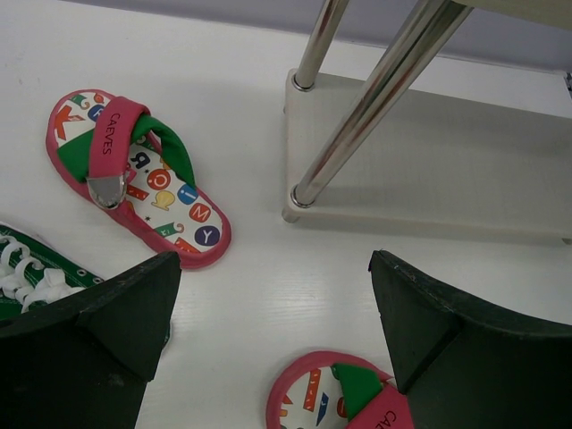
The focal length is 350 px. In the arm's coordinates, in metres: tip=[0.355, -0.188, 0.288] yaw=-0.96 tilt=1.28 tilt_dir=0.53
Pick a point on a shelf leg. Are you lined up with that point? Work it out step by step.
Shelf leg: pixel (433, 20)
Going straight down, the gripper lands at: (224, 321)
Error right in the image ≈ 0.069 m
Error up in the image ≈ 0.111 m
Image right, in the arm's axes = (cos(yaw), sin(yaw)) = (cos(-0.96), sin(-0.96)) = (0.574, -0.819)
Image up, in the arm's axes = (-sin(yaw), cos(yaw)) = (0.819, 0.574)
Move = error right × image right + error up × image up = 0.069 × (0.574, -0.819) + 0.111 × (0.819, 0.574) = (0.131, 0.007) m
Goal = tip + move = (0.355, -0.188) + (0.131, 0.007) = (0.486, -0.181) m
Distance to move = √(0.131² + 0.007²) = 0.131 m
Lined up (within 0.02 m)? 0.131 ≥ 0.02, so no
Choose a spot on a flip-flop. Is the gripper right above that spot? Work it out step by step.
Flip-flop: pixel (136, 174)
Going straight down, the gripper lands at: (224, 321)
Error right in the image ≈ -0.110 m
Error up in the image ≈ 0.153 m
Image right, in the arm's axes = (cos(yaw), sin(yaw)) = (cos(-0.96), sin(-0.96)) = (0.574, -0.819)
Image up, in the arm's axes = (-sin(yaw), cos(yaw)) = (0.819, 0.574)
Move = error right × image right + error up × image up = -0.110 × (0.574, -0.819) + 0.153 × (0.819, 0.574) = (0.062, 0.178) m
Goal = tip + move = (0.355, -0.188) + (0.062, 0.178) = (0.417, -0.010) m
Distance to move = √(0.062² + 0.178²) = 0.188 m
Lined up (within 0.02 m)? 0.188 ≥ 0.02, so no
